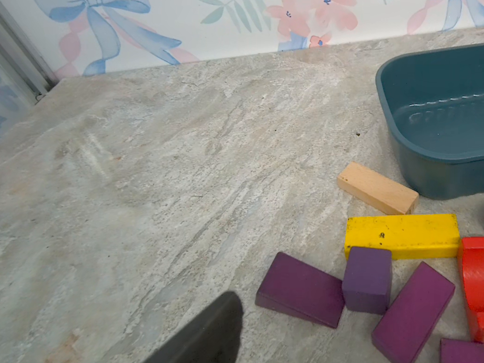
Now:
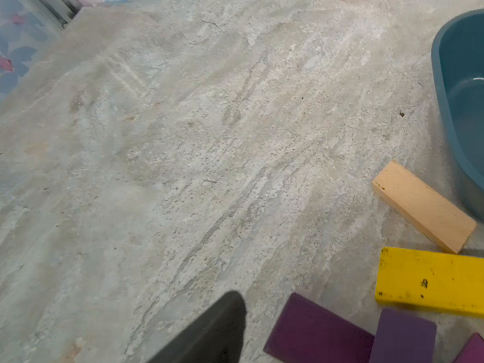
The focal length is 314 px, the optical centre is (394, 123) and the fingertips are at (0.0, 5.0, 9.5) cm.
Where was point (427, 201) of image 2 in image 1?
[380, 184]
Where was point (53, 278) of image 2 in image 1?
[46, 287]
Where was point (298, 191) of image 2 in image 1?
[276, 194]
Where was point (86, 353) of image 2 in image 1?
[85, 339]
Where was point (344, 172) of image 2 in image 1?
[314, 177]
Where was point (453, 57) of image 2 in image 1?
[392, 85]
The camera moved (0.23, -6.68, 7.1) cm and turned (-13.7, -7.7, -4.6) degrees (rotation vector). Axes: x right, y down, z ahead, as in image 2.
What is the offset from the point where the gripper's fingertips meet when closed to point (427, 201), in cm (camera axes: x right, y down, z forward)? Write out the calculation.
Same point in image 1: (380, 184)
Lens distortion: small
Without the rotation = (380, 184) rotated by (13.7, 7.7, 4.6) degrees = (421, 109)
Shift in y = 109 - 201 = -92 px
Pixels from centre = 109 - 123 = -14 px
Depth = (focal length * move down - pixels from centre * move ahead) / shift = (314 * (-6.68) - (-14) * 7.1) / (-92) = (-2097.52 - (-99.4)) / (-92) = -1998.12 / (-92) = 21.7 cm
Right of the camera ≈ 2.3 cm
Down from the camera ≈ 5.0 cm
From the fingertips = (right, down, depth) - fingertips = (2.3, 5.0, 21.7) - (0.0, 5.0, 9.5) = (2.3, 0.0, 12.2) cm
Between the fingers? no
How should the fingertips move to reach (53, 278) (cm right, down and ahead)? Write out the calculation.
Same point in image 1: (46, 287)
Lens distortion: small
Without the rotation = (46, 287) rotated by (13.7, 7.7, 4.6) degrees = (141, 167)
Shift in y = 167 - 278 = -111 px
Pixels from centre = 167 - 123 = 44 px
Depth = (focal length * move down - pixels from centre * move ahead) / shift = (314 * (-6.68) - 44 * 7.1) / (-111) = (-2097.52 - 312.4) / (-111) = -2409.92 / (-111) = 21.7 cm
Right of the camera ≈ -23.7 cm
Down from the camera ≈ 10.0 cm
From the fingertips = (right, down, depth) - fingertips = (-23.7, 10.0, 21.7) - (0.0, 5.0, 9.5) = (-23.7, 5.0, 12.2) cm
Between the fingers? no
